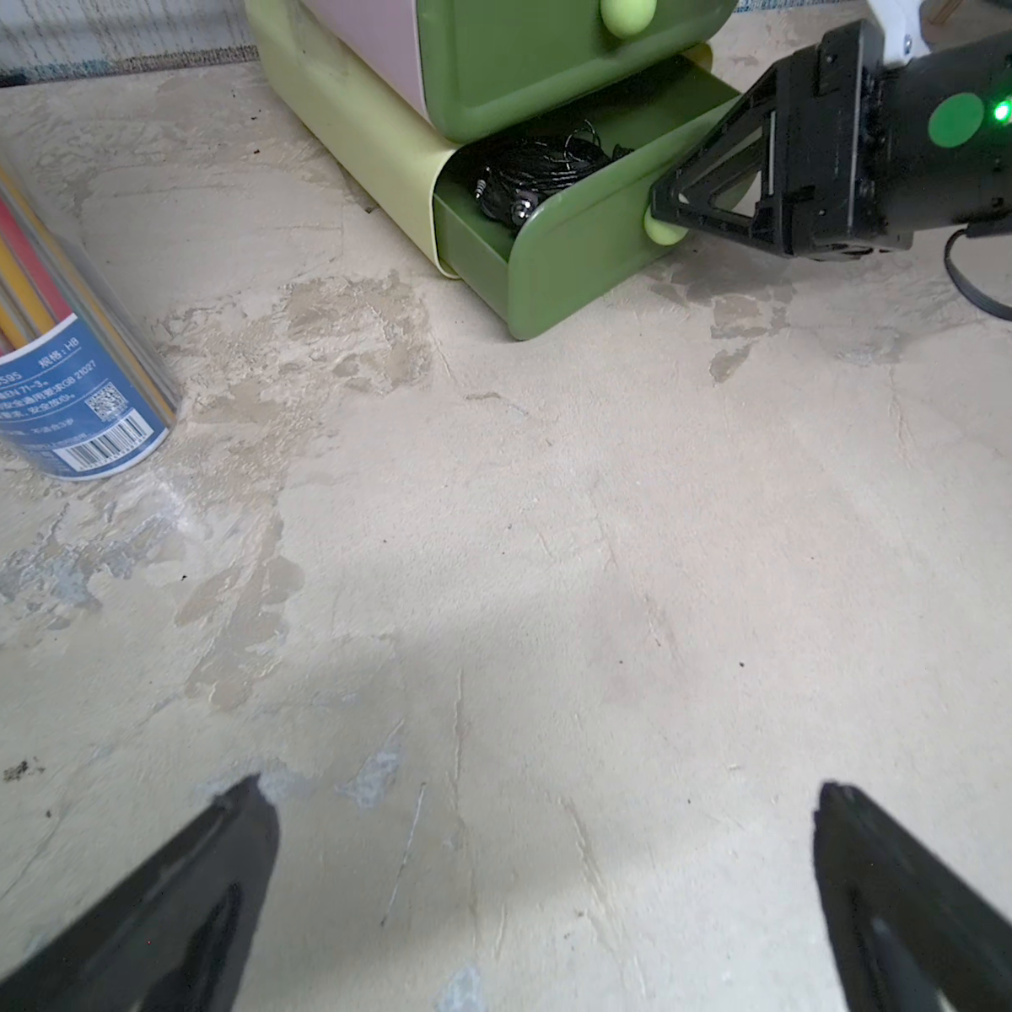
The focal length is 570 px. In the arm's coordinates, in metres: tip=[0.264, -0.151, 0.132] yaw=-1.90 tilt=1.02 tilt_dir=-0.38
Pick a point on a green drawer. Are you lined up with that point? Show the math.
Green drawer: pixel (511, 57)
Spot straight below the gripper: (524, 837)
Offset right in the image ~ -0.016 m
Offset up in the image ~ 0.250 m
Image right, in the arm's axes = (cos(yaw), sin(yaw)) = (cos(-1.90), sin(-1.90)) = (-0.323, -0.946)
Image up, in the arm's axes = (-sin(yaw), cos(yaw)) = (0.946, -0.323)
Move = offset right * image right + offset up * image up = -0.016 * (-0.323, -0.946) + 0.250 * (0.946, -0.323) = (0.242, -0.066) m
Goal = tip + move = (0.264, -0.151) + (0.242, -0.066) = (0.506, -0.217) m
Distance to move = sqrt(0.242**2 + (-0.066)**2) = 0.251 m
Lined up (within 0.02 m)? 0.251 >= 0.02, so no
